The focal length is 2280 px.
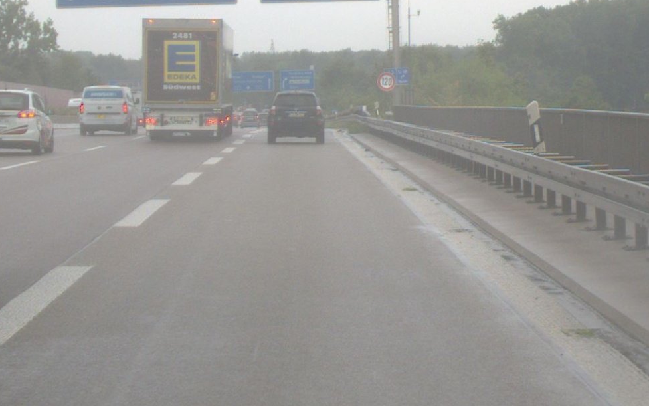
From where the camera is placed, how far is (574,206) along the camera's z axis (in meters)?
24.2

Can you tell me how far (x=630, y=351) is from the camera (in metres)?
12.4

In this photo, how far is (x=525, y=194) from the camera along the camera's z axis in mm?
27374

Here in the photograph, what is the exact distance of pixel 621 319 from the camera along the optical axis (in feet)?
46.4

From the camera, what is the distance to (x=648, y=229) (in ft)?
66.0

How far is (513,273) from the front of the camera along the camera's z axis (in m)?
17.4

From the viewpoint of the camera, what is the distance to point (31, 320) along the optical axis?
14019 mm
